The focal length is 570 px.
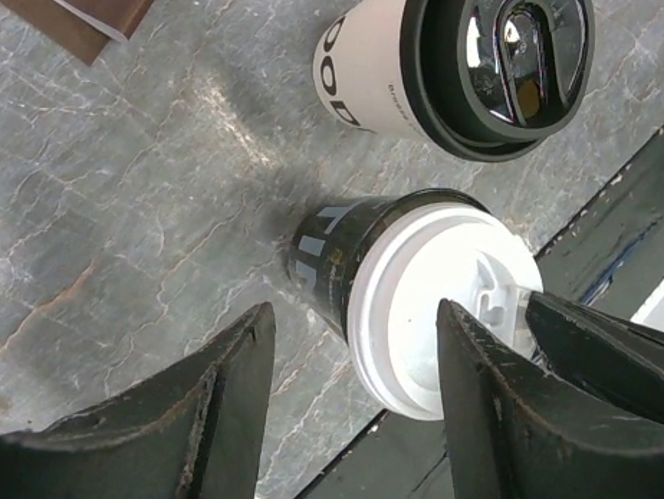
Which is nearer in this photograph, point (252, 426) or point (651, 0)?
point (252, 426)

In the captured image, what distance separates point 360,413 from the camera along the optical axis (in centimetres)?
35.2

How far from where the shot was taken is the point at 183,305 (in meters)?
0.290

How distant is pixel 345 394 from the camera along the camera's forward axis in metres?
0.345

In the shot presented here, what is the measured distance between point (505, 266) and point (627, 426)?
15.9 cm

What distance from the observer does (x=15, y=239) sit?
0.252 m

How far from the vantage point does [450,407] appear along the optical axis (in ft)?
0.403

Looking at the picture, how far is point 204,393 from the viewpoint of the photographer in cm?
8.8

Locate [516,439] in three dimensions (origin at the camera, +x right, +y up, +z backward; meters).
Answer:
(0.024, -0.025, -0.073)

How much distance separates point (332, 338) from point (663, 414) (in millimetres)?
188

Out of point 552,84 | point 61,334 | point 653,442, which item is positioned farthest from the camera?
point 61,334

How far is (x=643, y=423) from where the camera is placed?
2.80 inches

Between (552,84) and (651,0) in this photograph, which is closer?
(552,84)

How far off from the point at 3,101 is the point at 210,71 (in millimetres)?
90

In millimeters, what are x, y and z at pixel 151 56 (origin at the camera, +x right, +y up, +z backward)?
(-83, 89, -263)

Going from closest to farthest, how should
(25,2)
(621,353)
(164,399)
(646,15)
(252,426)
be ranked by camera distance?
(164,399), (252,426), (621,353), (25,2), (646,15)

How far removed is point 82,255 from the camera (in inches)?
10.43

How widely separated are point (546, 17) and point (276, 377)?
22.6 centimetres

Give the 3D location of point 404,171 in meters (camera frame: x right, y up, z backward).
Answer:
(0.044, 0.047, -0.336)

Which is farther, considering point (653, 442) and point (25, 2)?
point (25, 2)

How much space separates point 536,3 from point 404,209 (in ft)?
0.293

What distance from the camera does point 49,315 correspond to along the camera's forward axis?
0.263 meters

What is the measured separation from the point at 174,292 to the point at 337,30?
152 mm
